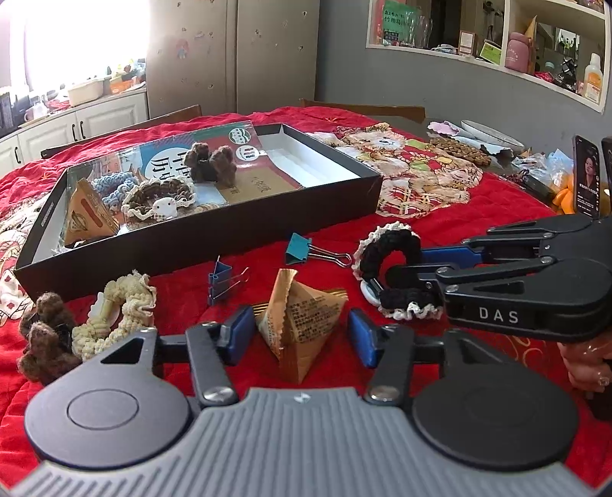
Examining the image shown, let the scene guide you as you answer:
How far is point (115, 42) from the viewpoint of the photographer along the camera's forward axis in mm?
1245

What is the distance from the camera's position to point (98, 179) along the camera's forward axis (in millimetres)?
251

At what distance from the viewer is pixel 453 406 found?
1.98 inches

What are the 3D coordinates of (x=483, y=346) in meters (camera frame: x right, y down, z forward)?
(0.059, 0.034, 0.076)

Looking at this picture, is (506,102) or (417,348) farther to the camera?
(506,102)

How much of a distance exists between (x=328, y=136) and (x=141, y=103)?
144.2cm

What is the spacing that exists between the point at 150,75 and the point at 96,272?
1285 mm

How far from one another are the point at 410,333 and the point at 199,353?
0.240 ft

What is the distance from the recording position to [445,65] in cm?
81.8

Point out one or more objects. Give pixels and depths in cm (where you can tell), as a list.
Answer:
- triangular brown snack packet [306,321]: 13.0 cm
- teal binder clip [298,248]: 21.1 cm
- cream scrunchie [118,309]
- black box [229,237]: 20.1 cm
- brown scrunchie [42,336]
- matching packet [88,214]: 18.9 cm

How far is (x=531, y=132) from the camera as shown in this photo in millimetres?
609

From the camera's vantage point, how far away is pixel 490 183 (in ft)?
1.208

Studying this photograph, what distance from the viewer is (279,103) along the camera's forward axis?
1.398 metres

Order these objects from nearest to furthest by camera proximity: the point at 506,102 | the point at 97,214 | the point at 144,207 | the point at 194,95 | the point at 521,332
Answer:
the point at 521,332
the point at 97,214
the point at 144,207
the point at 506,102
the point at 194,95

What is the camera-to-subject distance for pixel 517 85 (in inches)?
23.49

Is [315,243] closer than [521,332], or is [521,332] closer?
[521,332]

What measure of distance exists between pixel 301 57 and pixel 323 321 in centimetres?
156.0

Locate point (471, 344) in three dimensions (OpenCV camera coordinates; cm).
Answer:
(5.7, 3.4, 7.9)
